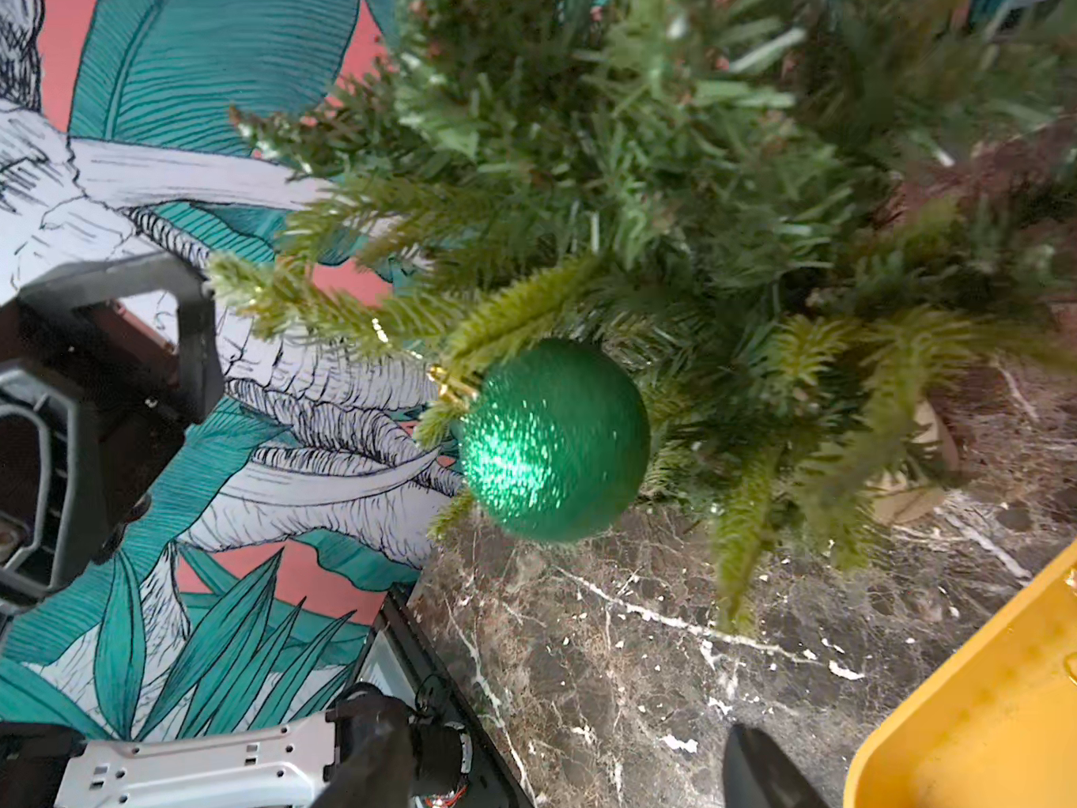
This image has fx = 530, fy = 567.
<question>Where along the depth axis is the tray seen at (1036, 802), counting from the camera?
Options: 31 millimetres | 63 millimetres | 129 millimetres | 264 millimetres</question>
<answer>264 millimetres</answer>
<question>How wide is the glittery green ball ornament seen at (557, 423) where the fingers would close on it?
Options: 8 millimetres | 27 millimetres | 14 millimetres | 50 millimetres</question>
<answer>50 millimetres</answer>
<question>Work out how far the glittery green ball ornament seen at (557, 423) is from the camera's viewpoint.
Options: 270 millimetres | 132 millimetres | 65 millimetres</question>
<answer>132 millimetres</answer>
